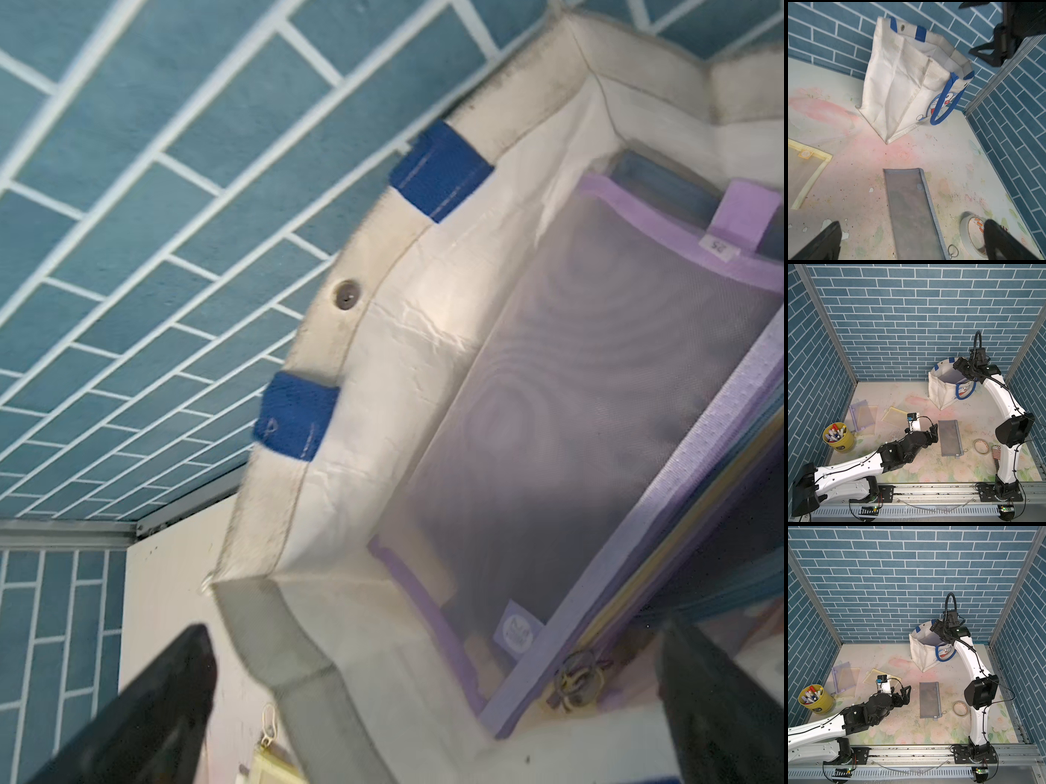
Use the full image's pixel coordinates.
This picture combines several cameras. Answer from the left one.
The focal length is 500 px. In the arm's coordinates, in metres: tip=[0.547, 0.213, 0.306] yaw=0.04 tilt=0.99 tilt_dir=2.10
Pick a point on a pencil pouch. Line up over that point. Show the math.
Pencil pouch: at (575, 395)
Going straight down, the gripper lands at: (650, 596)
Offset right in the image ≈ -0.014 m
Offset up in the image ≈ 0.083 m
Image right, in the arm's axes = (cos(yaw), sin(yaw)) = (cos(0.04), sin(0.04)) = (0.999, 0.040)
Image up, in the arm's axes = (-sin(yaw), cos(yaw)) = (-0.040, 0.999)
Move = offset right × image right + offset up × image up = -0.014 × (0.999, 0.040) + 0.083 × (-0.040, 0.999) = (-0.017, 0.082) m
Goal = tip + move = (0.547, 0.213) + (-0.017, 0.082) = (0.530, 0.295) m
Distance to move = √((-0.017)² + 0.082²) = 0.084 m
Already lined up (within 0.02 m)? 0.084 ≥ 0.02, so no
